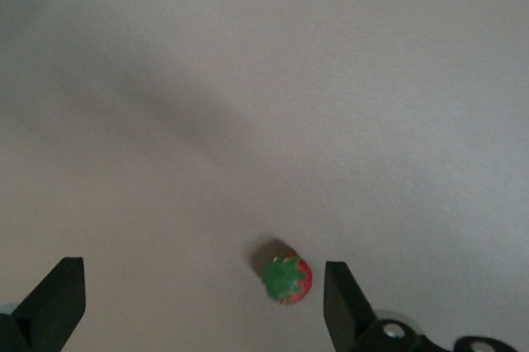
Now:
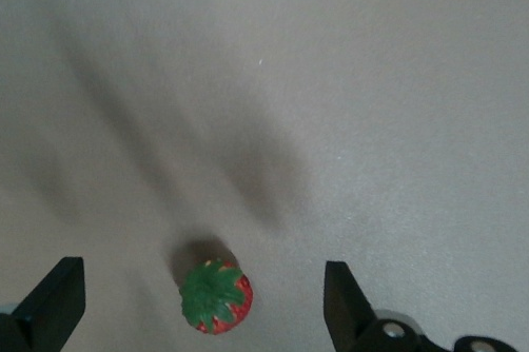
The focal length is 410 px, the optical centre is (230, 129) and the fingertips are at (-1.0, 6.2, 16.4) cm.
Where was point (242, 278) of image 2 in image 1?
[301, 262]
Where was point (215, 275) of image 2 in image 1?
[281, 266]
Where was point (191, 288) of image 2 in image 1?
[269, 278]
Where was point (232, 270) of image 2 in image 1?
[292, 259]
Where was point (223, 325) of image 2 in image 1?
[297, 296]
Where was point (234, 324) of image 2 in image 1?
[303, 294]
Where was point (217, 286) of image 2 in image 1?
[285, 272]
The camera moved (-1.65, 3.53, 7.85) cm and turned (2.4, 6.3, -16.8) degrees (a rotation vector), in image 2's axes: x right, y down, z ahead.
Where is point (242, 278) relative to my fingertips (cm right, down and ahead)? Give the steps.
Same point in image 1: (301, 262)
Lens distortion: small
Corrected for the turn = (301, 262) rotated by (-2.4, -6.3, 16.8) degrees = (213, 288)
Parallax in x = 213 − 242 = -29 px
Pixels from centre = 213 − 230 = -17 px
Depth = (focal length × move right − pixels from centre × move ahead) ÷ parallax = (410 × (-1.65) − (-17) × 7.85) ÷ (-29) = (-676.5 − (-133.45)) ÷ (-29) = -543.05 ÷ (-29) = 18.7 cm
Right of the camera = (x − centre x) × depth ÷ focal length = (242 − 230) × 18.7 ÷ 410 = 0.5 cm
Down from the camera = (y − centre y) × depth ÷ focal length = (278 − 129) × 18.7 ÷ 410 = 6.8 cm
From the fingertips = (right, down, depth) − fingertips = (0.5, 6.8, 18.7) − (-1.0, 6.2, 16.4) = (1.5, 0.6, 2.3) cm
Between the fingers? no
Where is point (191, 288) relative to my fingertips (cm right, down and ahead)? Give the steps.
Same point in image 1: (269, 278)
Lens distortion: small
Corrected for the turn = (269, 278) rotated by (-2.4, -6.3, 16.8) degrees = (177, 296)
Parallax in x = 177 − 191 = -14 px
Pixels from centre = 177 − 230 = -53 px
Depth = (focal length × move right − pixels from centre × move ahead) ÷ parallax = (410 × (-1.65) − (-53) × 7.85) ÷ (-14) = (-676.5 − (-416.05)) ÷ (-14) = -260.45 ÷ (-14) = 18.6 cm
Right of the camera = (x − centre x) × depth ÷ focal length = (191 − 230) × 18.6 ÷ 410 = -1.8 cm
Down from the camera = (y − centre y) × depth ÷ focal length = (288 − 129) × 18.6 ÷ 410 = 7.2 cm
From the fingertips = (right, down, depth) − fingertips = (-1.8, 7.2, 18.6) − (-1.0, 6.2, 16.4) = (-0.8, 1.0, 2.2) cm
Between the fingers? no
